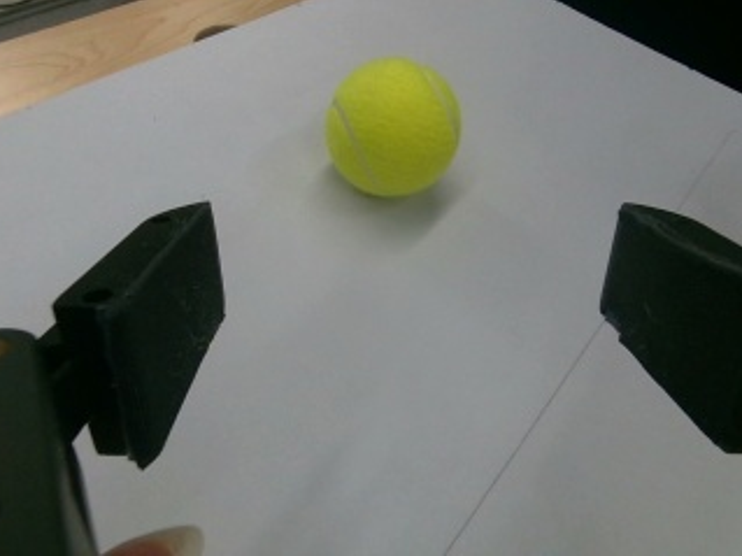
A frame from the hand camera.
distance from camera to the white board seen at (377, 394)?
8.0 inches
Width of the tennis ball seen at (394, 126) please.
2.5 inches
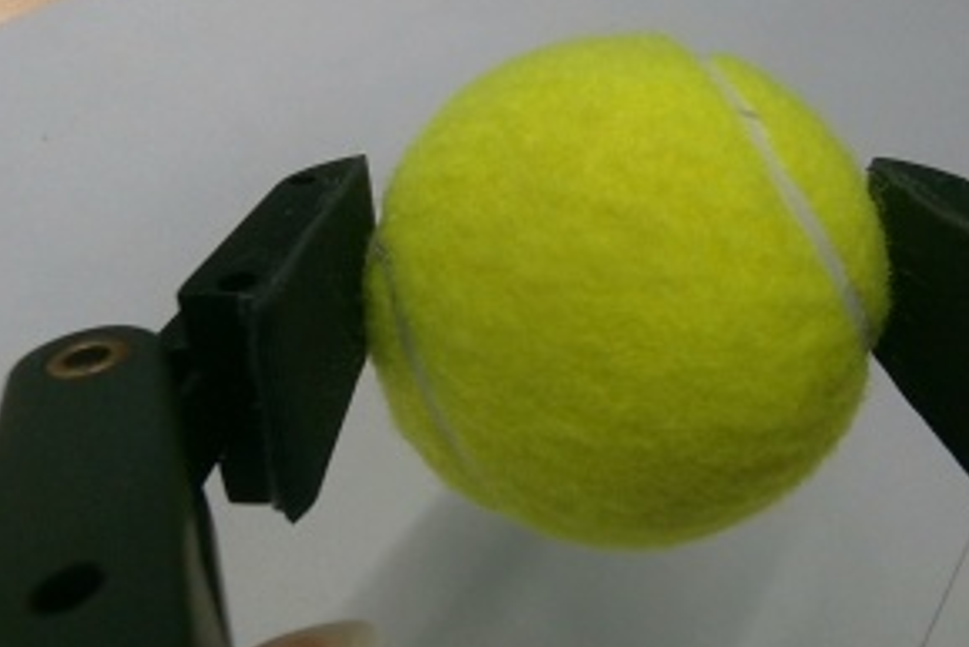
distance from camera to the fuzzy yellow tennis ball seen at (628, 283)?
3.0 inches
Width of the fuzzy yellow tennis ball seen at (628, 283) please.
2.5 inches
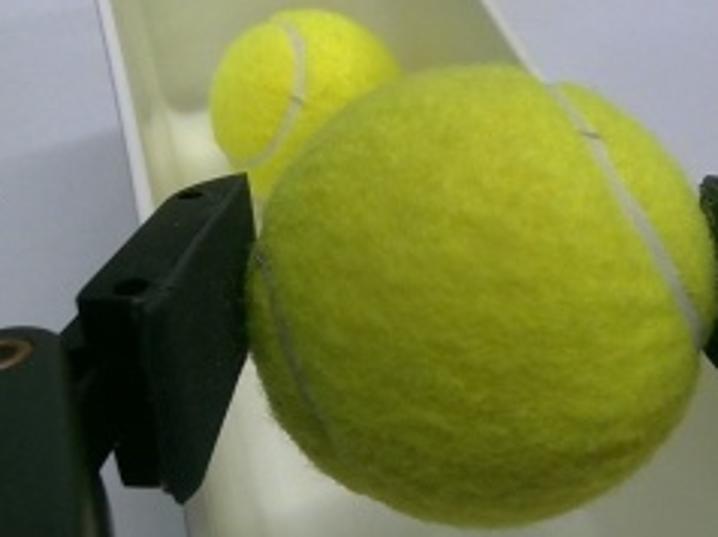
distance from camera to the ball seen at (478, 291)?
3.1 inches
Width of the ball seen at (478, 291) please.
2.5 inches
